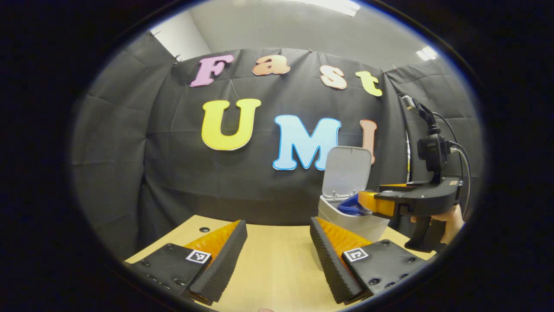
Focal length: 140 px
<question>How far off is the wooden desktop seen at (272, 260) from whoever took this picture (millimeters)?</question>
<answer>Approx. 437 mm.</answer>
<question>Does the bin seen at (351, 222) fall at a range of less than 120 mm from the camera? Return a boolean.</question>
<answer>False</answer>
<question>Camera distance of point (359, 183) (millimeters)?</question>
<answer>Approx. 502 mm.</answer>
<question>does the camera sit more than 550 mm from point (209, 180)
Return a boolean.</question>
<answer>True</answer>
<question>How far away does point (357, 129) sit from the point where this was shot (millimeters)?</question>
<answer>Approx. 801 mm.</answer>
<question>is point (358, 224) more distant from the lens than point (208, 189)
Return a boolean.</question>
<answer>False</answer>
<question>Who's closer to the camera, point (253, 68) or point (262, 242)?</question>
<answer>Point (262, 242).</answer>
